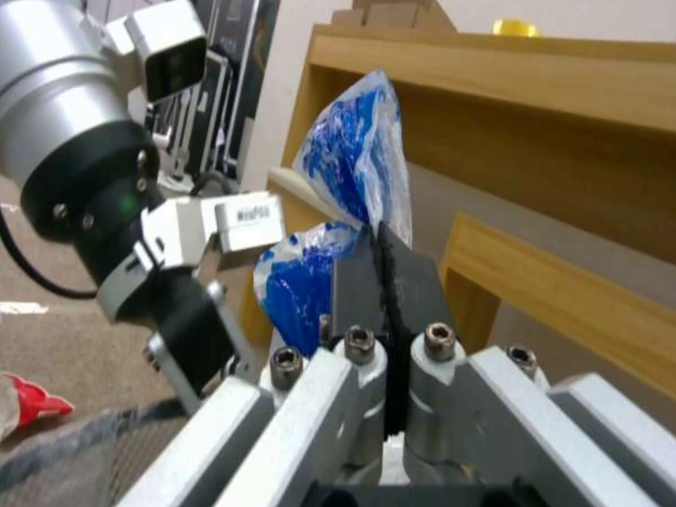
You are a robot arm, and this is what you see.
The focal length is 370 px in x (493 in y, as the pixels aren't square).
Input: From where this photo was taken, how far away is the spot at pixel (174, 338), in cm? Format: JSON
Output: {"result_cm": 17.4}
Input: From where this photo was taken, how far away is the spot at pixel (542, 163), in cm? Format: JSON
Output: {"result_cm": 104.1}
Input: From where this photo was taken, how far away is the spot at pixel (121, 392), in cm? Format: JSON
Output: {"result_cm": 71.6}
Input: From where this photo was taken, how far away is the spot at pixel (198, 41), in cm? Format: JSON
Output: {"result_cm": 19.6}
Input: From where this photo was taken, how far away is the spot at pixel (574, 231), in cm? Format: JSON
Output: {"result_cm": 98.8}
